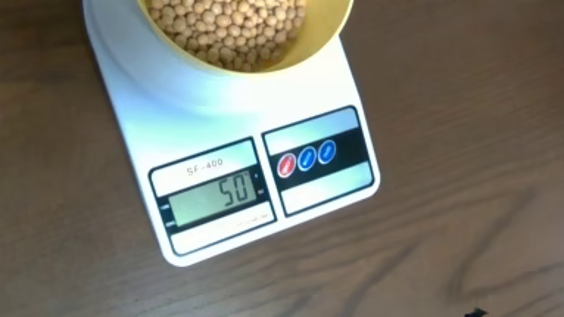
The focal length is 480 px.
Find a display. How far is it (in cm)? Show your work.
Position in the image: (227, 192)
Endpoints: (173, 211), (252, 184)
Size in the image = √((252 − 173)² + (211 − 184)²) = 83 px
Real size ≈ 5.1 cm
Depth = focal length × real size ÷ size in the image = 480 × 5.1 ÷ 83 = 29.5 cm
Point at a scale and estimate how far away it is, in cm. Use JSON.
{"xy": [251, 148], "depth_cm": 29.4}
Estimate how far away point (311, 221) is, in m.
0.322
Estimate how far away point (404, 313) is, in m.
0.333
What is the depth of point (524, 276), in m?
0.357
